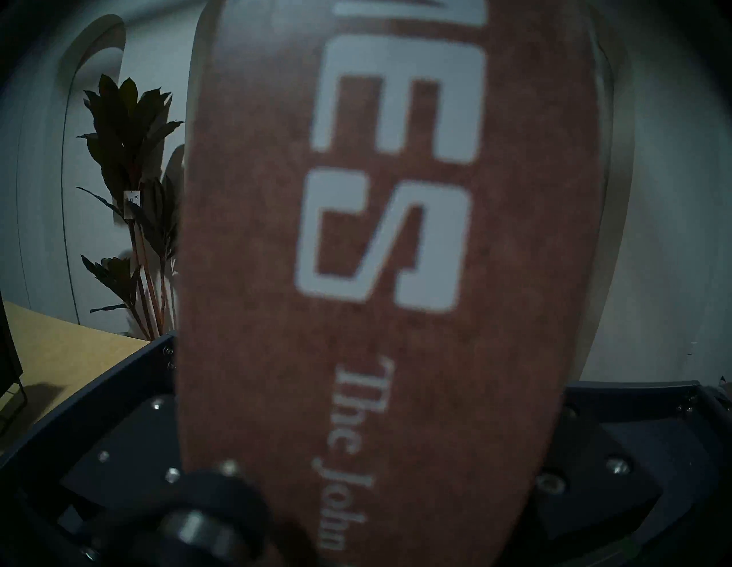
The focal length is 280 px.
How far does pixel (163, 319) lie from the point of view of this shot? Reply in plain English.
That's 1.35 meters.
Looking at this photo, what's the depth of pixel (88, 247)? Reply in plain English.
Close to 1.57 meters.
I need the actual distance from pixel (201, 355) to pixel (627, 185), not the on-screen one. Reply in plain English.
Best guess: 1.69 meters.
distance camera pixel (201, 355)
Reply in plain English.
It's 0.05 meters away.
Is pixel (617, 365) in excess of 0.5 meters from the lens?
yes
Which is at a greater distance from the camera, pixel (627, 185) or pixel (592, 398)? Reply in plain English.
I think pixel (627, 185).
